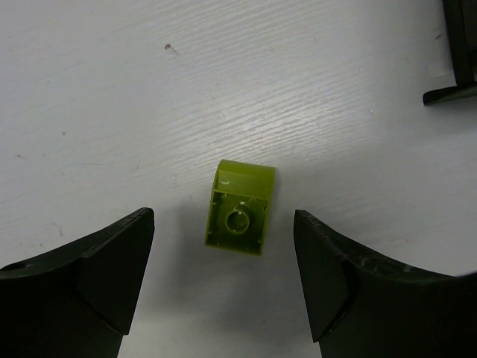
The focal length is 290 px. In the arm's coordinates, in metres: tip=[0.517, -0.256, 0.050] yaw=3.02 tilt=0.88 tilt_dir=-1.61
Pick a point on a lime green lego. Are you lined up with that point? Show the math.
Lime green lego: pixel (242, 189)
Spot straight below the gripper: (225, 212)
Gap right in the image ≈ 0.010 m
Gap up in the image ≈ 0.012 m
Image right, in the arm's axes = (cos(yaw), sin(yaw)) = (cos(3.02), sin(3.02)) = (-0.993, 0.121)
Image up, in the arm's axes = (-sin(yaw), cos(yaw)) = (-0.121, -0.993)
Move = gap right × image right + gap up × image up = 0.010 × (-0.993, 0.121) + 0.012 × (-0.121, -0.993) = (-0.011, -0.011) m
New position = tip + move = (0.517, -0.256) + (-0.011, -0.011) = (0.506, -0.267) m
Length of the move = √((-0.011)² + (-0.011)²) = 0.016 m
Lined up (within 0.02 m)? 0.016 < 0.02, so yes
